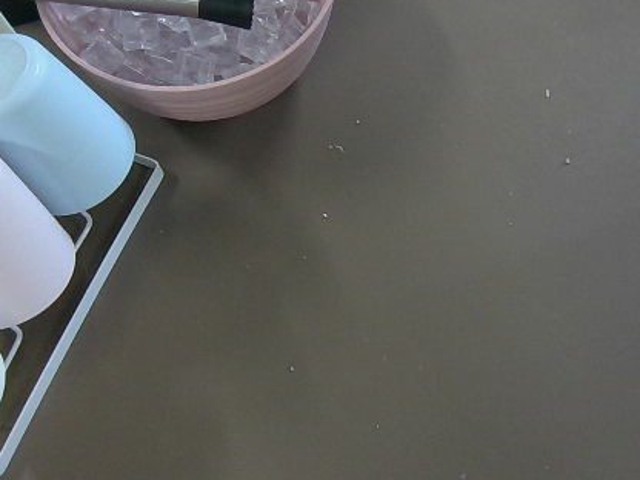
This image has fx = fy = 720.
What's the range from the camera to the spot at pixel (303, 39)? Give it in m.
0.470 meters
i need the depth for the spot at pixel (631, 123)
Give it in m.
0.524 meters
Note to self: check how much farther the spot at pixel (619, 182) is from the camera than the spot at pixel (56, 274). Give it in m.
0.106 meters
